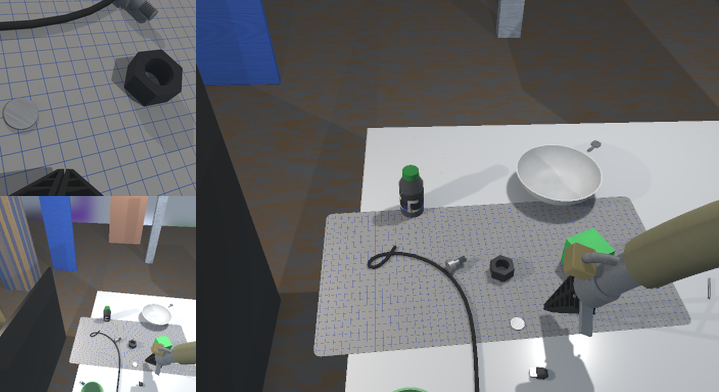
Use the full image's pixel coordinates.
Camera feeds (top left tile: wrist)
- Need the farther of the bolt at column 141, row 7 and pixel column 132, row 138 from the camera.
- The bolt at column 141, row 7.
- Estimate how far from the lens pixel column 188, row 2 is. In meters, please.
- 0.268m.
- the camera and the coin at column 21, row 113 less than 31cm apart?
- Yes.
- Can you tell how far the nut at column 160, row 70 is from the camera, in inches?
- 8.0in.
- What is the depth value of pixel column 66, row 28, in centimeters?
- 20.4cm.
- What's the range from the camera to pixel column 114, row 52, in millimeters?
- 208mm.
